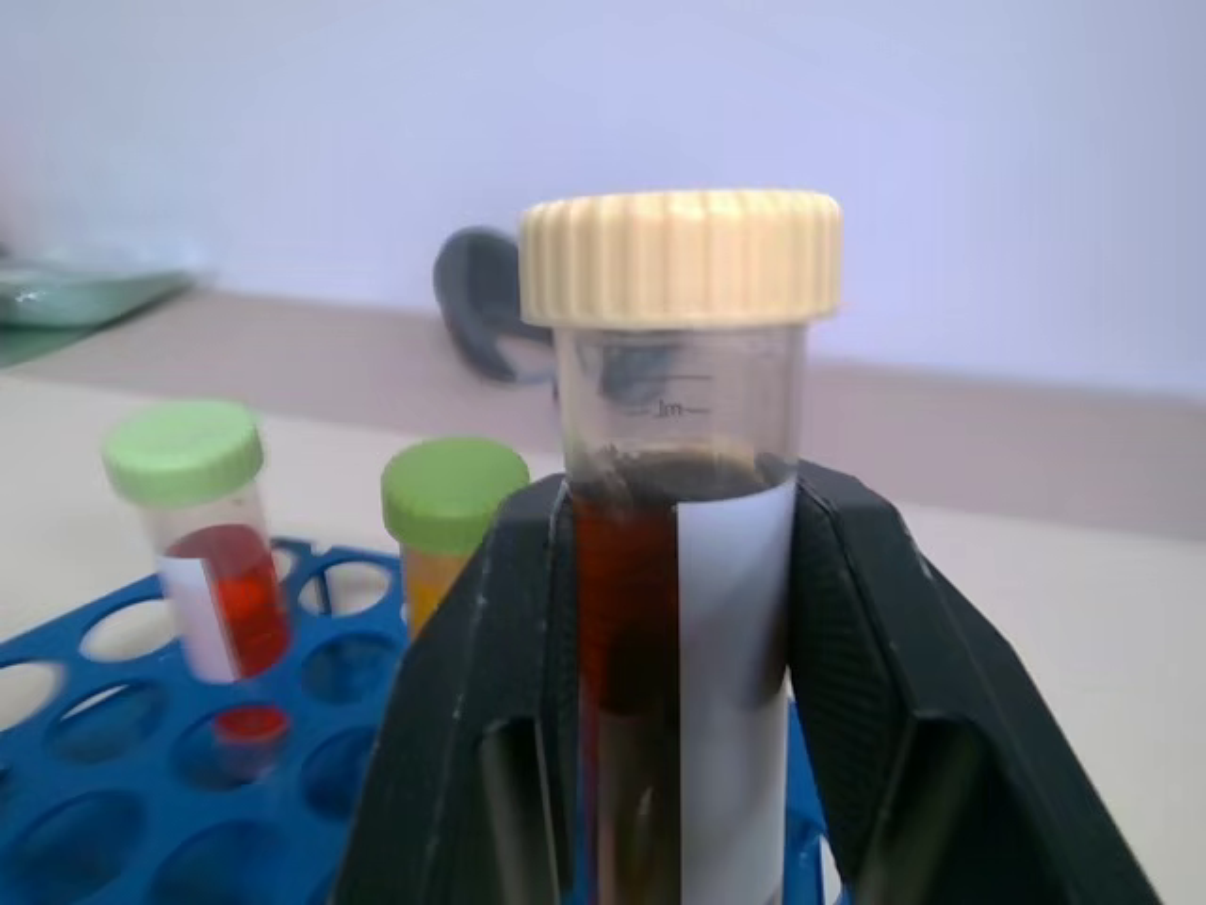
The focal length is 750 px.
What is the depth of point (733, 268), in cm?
6.8
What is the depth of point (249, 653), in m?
0.20
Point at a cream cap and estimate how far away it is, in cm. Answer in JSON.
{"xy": [654, 259], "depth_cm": 6.9}
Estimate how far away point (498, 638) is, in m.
0.06
